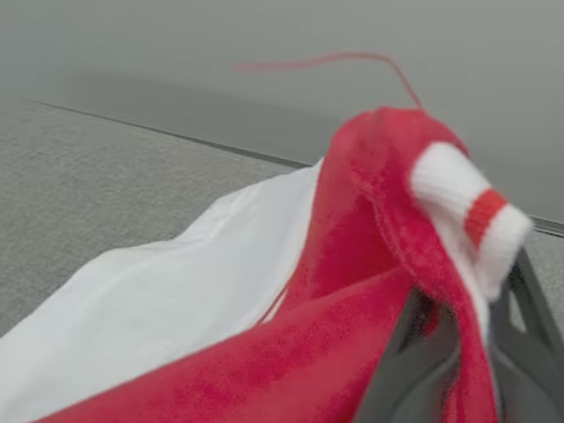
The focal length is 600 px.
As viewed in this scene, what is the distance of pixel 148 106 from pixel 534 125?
0.46m

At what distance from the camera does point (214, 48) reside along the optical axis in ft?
2.00

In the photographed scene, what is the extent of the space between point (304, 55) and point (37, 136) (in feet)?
0.90

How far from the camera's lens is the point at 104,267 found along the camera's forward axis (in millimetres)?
235

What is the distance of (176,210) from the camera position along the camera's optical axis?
10.44 inches

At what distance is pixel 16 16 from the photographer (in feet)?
2.52

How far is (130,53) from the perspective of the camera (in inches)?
27.38

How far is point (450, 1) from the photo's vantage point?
418 millimetres

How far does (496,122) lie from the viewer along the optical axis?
0.48m

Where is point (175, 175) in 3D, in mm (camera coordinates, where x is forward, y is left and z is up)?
(285, 44, 16)

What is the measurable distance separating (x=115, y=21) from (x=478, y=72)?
15.24 inches

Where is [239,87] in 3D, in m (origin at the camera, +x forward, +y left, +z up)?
(0.637, 0.040, 0.124)

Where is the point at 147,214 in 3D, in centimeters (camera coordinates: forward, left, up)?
(26.6, 5.1, -0.1)

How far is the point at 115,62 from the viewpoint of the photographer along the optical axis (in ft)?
2.38

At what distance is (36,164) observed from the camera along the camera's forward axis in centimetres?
30.9
